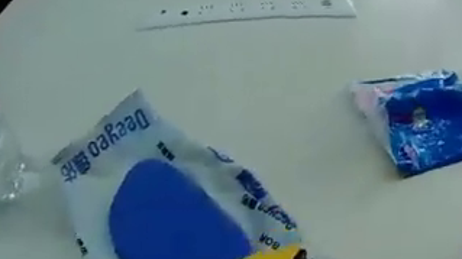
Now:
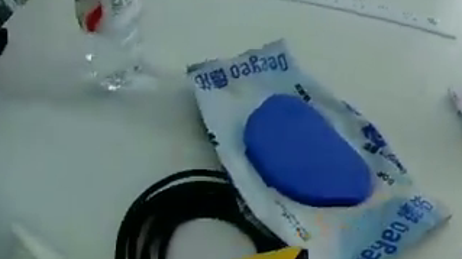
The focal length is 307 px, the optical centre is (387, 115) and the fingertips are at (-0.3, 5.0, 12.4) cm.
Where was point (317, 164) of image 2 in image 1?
[188, 244]
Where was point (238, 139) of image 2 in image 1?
[105, 236]
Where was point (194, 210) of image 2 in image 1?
out of view
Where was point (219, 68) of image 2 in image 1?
[79, 150]
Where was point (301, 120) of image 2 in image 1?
[167, 189]
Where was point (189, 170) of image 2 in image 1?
out of view
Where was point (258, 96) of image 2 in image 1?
[121, 170]
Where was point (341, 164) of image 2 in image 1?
[213, 236]
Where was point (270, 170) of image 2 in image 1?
out of view
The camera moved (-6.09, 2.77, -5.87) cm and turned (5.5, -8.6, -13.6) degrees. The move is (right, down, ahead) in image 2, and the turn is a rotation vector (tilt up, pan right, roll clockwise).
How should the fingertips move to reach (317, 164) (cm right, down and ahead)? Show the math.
In image 1: (188, 244)
Lens distortion: too large to triangulate
Depth: about 20.1 cm
Right of the camera = (x - centre x) * depth / focal length = (317 - 387) * 20.1 / 307 = -4.6 cm
Down from the camera = (y - centre y) * depth / focal length = (164 - 115) * 20.1 / 307 = 3.2 cm
From the fingertips = (right, down, depth) - fingertips = (-4.6, 3.2, 20.1) - (-0.3, 5.0, 12.4) = (-4.3, -1.8, 7.7) cm
Would the fingertips close on that exact spot? no
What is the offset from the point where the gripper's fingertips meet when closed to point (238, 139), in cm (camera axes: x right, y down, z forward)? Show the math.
In image 1: (105, 236)
Lens distortion: too large to triangulate
Depth: about 19.0 cm
Right of the camera: about -10.1 cm
Down from the camera: about 1.6 cm
From the fingertips = (right, down, depth) - fingertips = (-10.1, 1.6, 19.0) - (-0.3, 5.0, 12.4) = (-9.8, -3.4, 6.6) cm
Would the fingertips close on that exact spot? no
